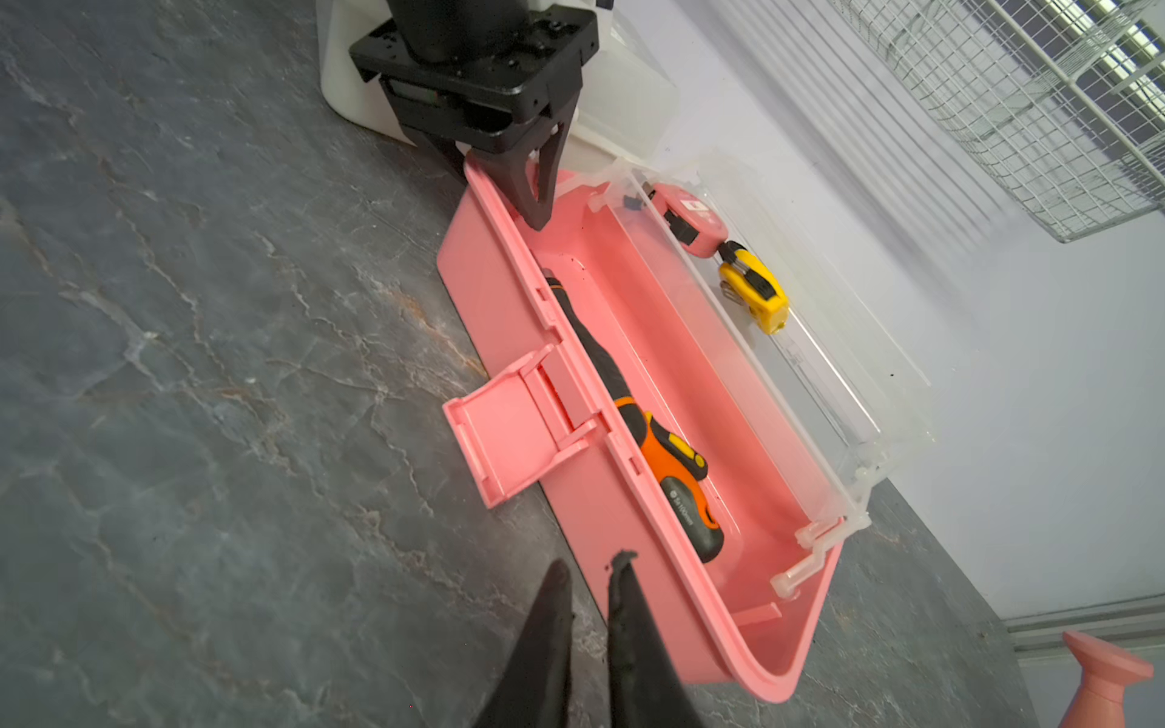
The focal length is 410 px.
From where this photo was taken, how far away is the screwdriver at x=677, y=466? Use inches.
around 9.5 inches
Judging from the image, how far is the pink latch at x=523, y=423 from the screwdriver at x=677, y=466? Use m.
around 0.102 metres
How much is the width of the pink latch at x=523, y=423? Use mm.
around 63 millimetres
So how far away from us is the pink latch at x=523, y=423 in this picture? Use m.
around 0.191 metres
